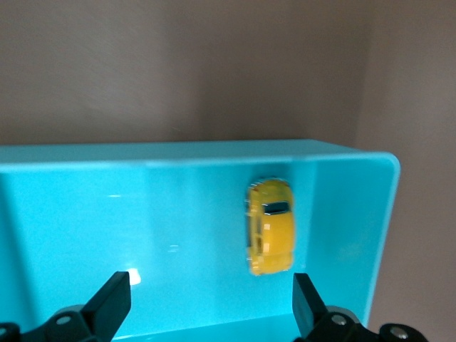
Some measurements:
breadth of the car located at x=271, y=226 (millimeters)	45
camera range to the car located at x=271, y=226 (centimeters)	25.9
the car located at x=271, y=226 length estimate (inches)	3.8
